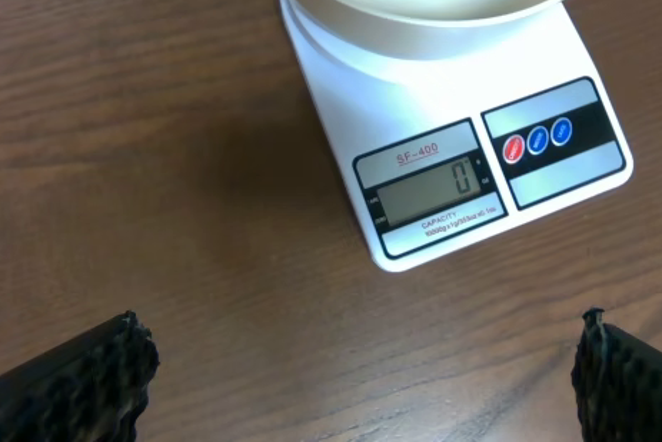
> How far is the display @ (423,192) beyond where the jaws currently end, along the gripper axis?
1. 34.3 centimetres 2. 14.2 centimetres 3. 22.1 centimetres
2
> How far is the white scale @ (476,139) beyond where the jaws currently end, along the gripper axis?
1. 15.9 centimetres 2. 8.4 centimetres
1
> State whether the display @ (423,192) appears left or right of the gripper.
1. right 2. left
1
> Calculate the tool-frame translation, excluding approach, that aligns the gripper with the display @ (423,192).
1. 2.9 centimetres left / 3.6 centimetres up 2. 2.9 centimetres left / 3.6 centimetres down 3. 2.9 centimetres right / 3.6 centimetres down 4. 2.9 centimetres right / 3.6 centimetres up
3
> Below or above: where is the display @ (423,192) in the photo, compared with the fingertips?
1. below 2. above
2
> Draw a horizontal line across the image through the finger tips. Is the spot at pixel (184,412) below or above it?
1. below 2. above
1
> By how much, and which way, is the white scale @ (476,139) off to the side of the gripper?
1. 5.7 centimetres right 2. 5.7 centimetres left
1
